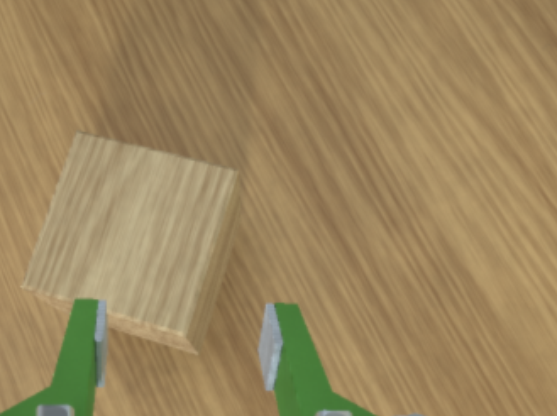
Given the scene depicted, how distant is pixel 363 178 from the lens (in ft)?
0.846

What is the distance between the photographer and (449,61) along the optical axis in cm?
27.5

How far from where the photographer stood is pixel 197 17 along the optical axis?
0.914 ft

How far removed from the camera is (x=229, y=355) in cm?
23.3

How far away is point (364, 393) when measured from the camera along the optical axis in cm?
23.1

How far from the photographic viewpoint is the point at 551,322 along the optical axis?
0.243 metres

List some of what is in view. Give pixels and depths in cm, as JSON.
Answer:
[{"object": "cube", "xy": [137, 239], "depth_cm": 19.0}]

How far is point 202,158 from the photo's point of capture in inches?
10.17
